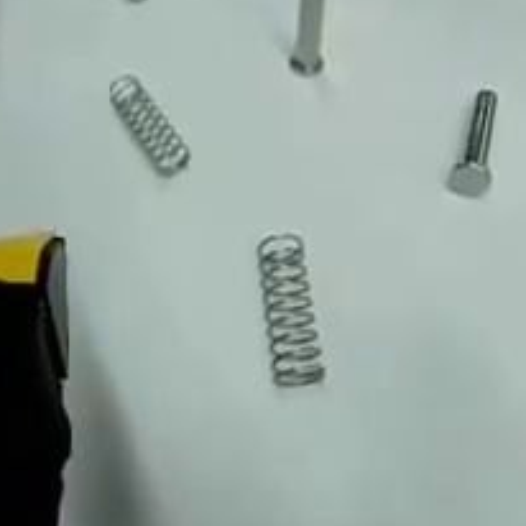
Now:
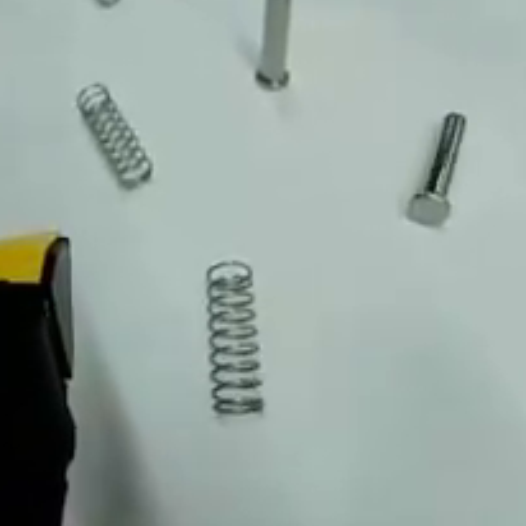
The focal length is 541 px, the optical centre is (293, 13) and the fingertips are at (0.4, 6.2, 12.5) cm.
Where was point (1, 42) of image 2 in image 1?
[31, 39]
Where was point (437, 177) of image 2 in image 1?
[477, 148]
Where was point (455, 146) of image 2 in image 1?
[489, 121]
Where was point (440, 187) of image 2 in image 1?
[480, 157]
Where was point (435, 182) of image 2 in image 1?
[474, 153]
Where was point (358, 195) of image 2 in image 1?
[398, 171]
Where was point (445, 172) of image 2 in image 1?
[483, 144]
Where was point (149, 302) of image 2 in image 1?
[183, 287]
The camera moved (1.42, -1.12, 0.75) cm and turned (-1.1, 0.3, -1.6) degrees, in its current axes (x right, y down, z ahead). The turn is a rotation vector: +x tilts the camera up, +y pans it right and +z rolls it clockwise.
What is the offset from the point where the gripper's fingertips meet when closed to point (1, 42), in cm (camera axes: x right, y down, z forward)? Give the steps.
In image 1: (31, 39)
Lens distortion: too large to triangulate
Depth ≈ 27.3 cm
Right of the camera ≈ -16.4 cm
Down from the camera ≈ 1.6 cm
From the fingertips = (right, down, depth) − fingertips = (-16.4, 1.6, 27.3) − (0.4, 6.2, 12.5) = (-16.8, -4.6, 14.8) cm
Between the fingers? no
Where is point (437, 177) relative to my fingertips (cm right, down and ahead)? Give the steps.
In image 1: (477, 148)
Lens distortion: large, but it has little effect on this depth
With the camera's turn undone = (477, 148) rotated by (1.1, -0.3, 1.6) degrees = (469, 142)
Parallax in y = 142 − 177 = -35 px
Pixels from centre = 142 − 13 = 129 px
Depth = (focal length × move down − pixels from centre × move ahead) ÷ parallax = (541 × (-1.12) − 129 × 0.75) ÷ (-35) = (-605.92 − 96.75) ÷ (-35) = -702.67 ÷ (-35) = 20.1 cm
Right of the camera ≈ 5.7 cm
Down from the camera ≈ 6.5 cm
From the fingertips = (right, down, depth) − fingertips = (5.7, 6.5, 20.1) − (0.4, 6.2, 12.5) = (5.3, 0.3, 7.6) cm
Between the fingers? no
